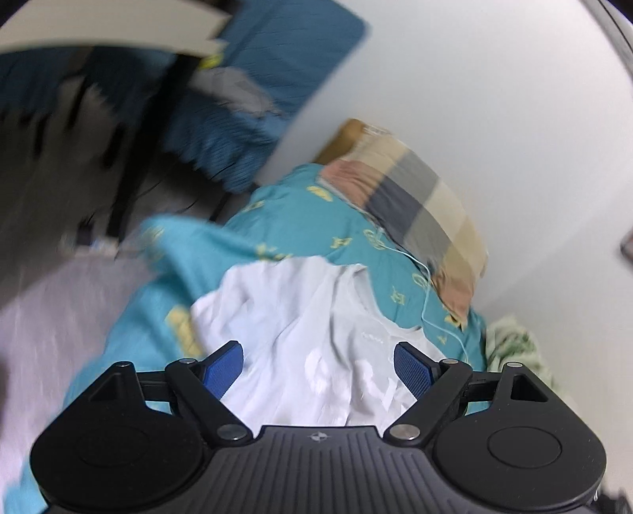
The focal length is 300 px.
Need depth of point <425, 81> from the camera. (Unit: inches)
35 in
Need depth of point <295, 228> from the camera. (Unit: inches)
21 in
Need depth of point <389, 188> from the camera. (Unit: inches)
34 in
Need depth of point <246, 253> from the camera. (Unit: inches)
15 in
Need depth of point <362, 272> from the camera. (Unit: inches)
20 in
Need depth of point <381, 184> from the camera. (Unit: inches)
34 in
